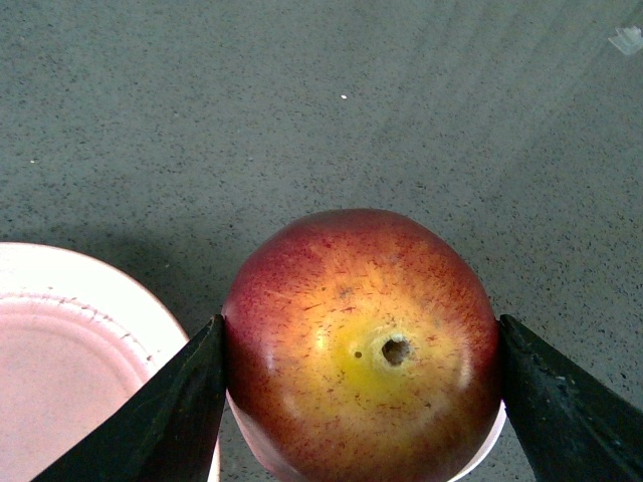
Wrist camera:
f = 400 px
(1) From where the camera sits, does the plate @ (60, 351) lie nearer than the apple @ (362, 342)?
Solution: no
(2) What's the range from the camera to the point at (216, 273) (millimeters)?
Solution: 243 millimeters
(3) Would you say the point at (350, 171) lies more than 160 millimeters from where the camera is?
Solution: yes
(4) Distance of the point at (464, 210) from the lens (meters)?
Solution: 0.305 meters
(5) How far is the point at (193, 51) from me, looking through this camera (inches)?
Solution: 13.5 inches
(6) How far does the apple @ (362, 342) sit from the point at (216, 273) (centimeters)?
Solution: 17.5 centimeters
